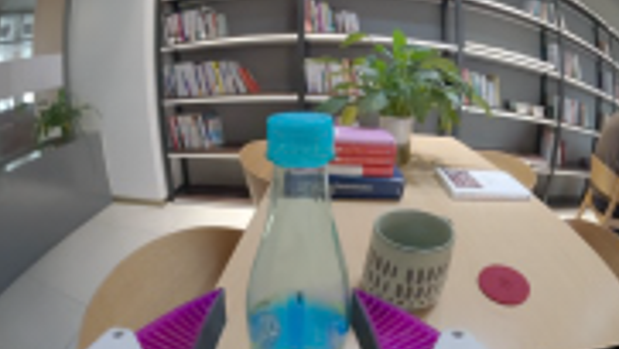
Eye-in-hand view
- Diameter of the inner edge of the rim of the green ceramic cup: 0.089 metres
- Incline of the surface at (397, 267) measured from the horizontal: 87°
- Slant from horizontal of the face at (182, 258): 71°
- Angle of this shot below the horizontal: 20°
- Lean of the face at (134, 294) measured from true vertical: 25°
